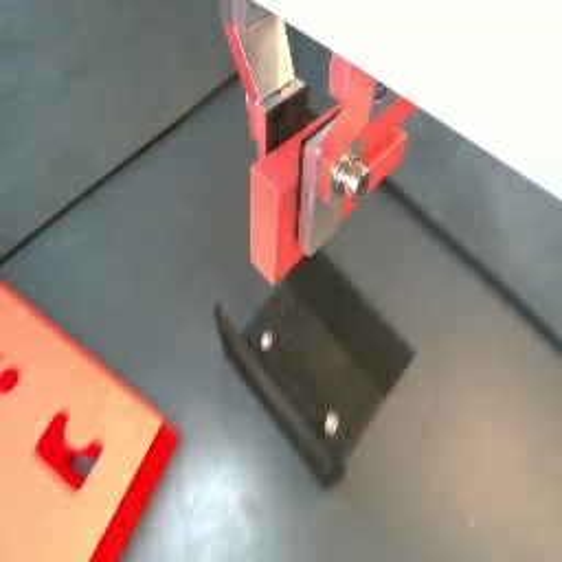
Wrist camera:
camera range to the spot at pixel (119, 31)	36 cm
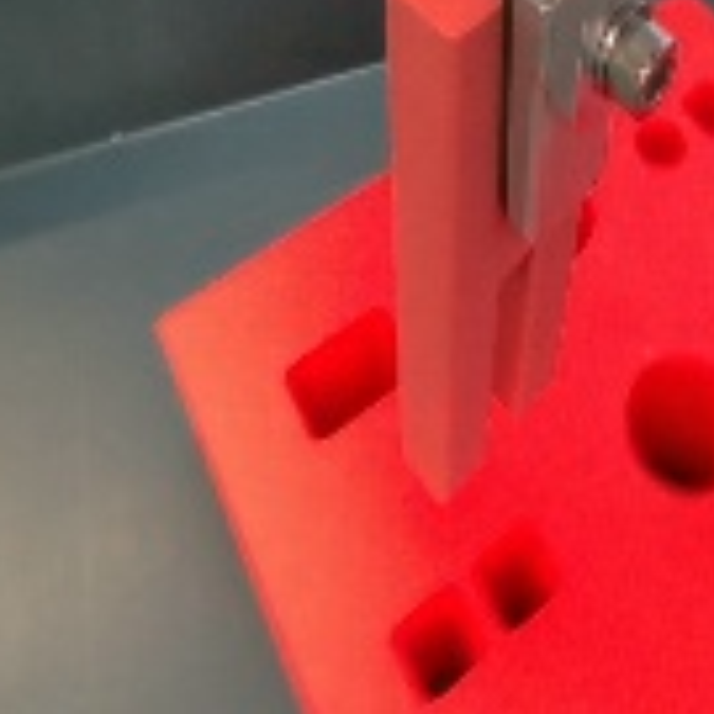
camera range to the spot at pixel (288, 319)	27 cm
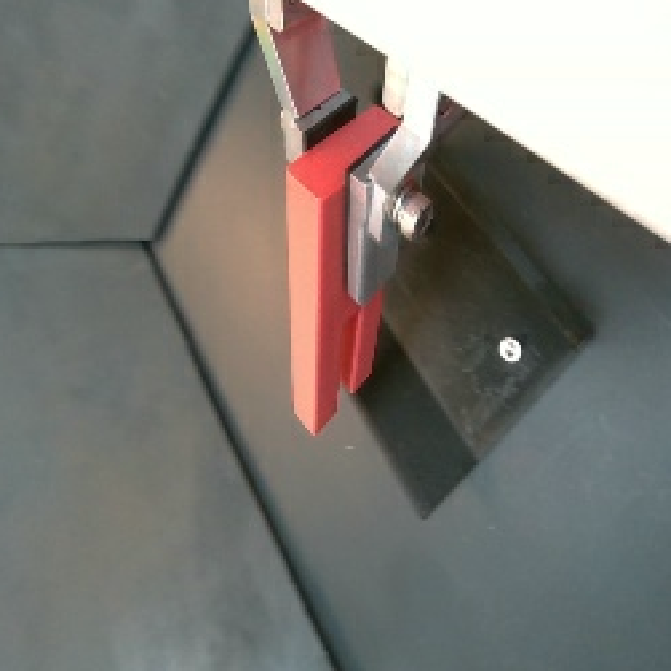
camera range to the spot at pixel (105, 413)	34 cm
